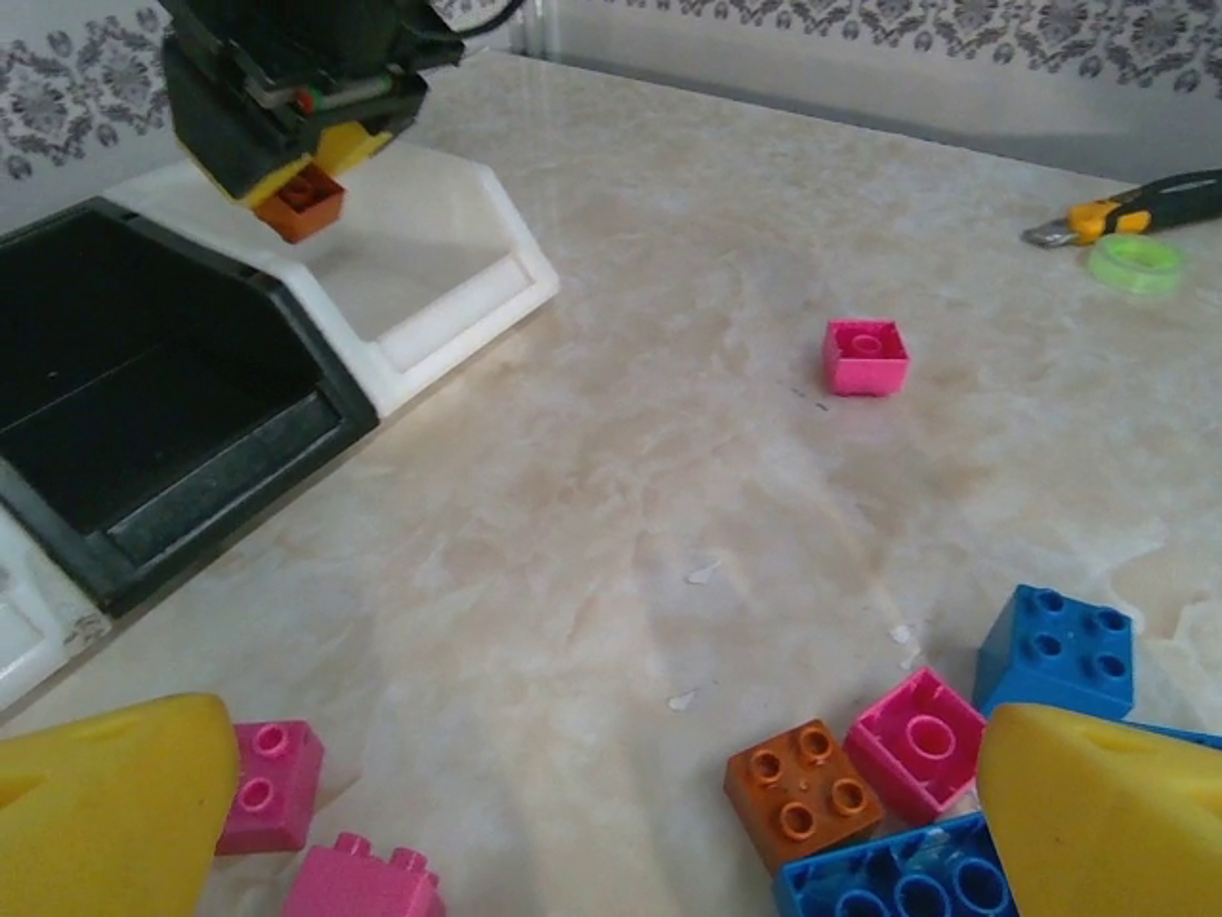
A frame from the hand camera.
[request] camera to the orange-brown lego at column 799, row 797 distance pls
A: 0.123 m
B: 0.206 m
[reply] B
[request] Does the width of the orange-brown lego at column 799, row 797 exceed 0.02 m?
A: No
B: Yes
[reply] B
